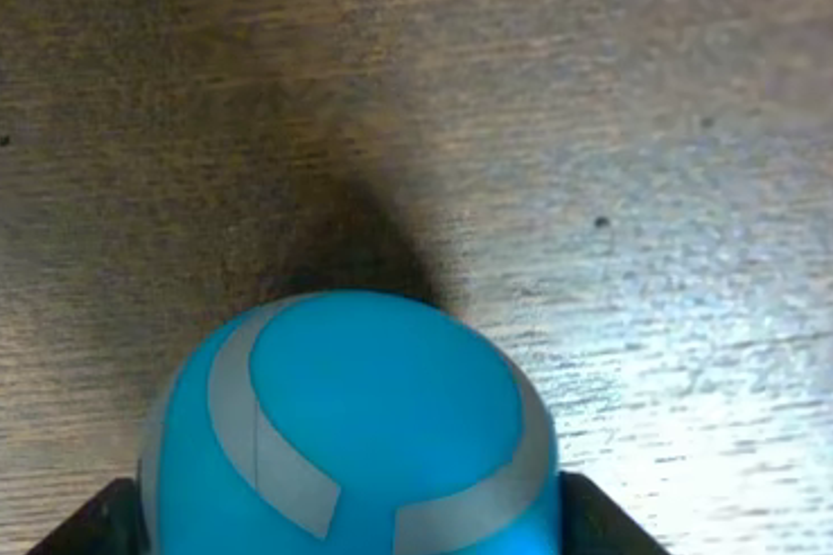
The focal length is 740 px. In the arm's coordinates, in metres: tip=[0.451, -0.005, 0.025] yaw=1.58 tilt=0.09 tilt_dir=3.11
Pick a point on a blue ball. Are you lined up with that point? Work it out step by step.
Blue ball: pixel (353, 456)
Where the gripper would land: (323, 518)
Error right in the image: about 0.003 m
Error up in the image: about 0.017 m
Image right, in the arm's axes = (cos(yaw), sin(yaw)) = (cos(1.58), sin(1.58)) = (-0.009, 1.000)
Image up, in the arm's axes = (-sin(yaw), cos(yaw)) = (-1.000, -0.009)
Move = error right * image right + error up * image up = 0.003 * (-0.009, 1.000) + 0.017 * (-1.000, -0.009) = (-0.017, 0.003) m
Goal = tip + move = (0.451, -0.005) + (-0.017, 0.003) = (0.434, -0.002) m
Length of the move = sqrt((-0.017)^2 + 0.003^2) = 0.017 m
Lined up (within 0.02 m)? 0.017 < 0.02, so yes
